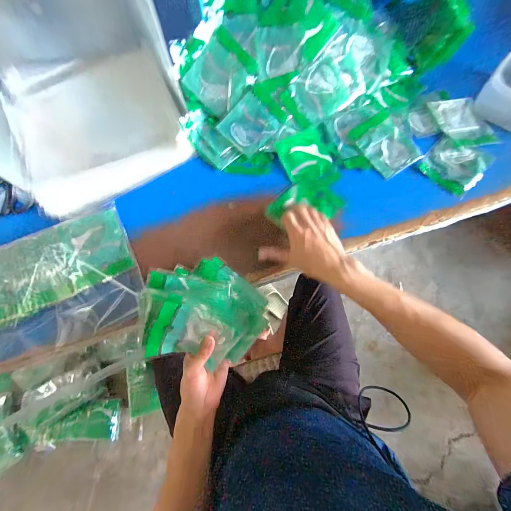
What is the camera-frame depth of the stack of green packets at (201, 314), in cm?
39.6
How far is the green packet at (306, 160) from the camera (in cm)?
51.5
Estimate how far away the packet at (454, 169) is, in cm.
50.9
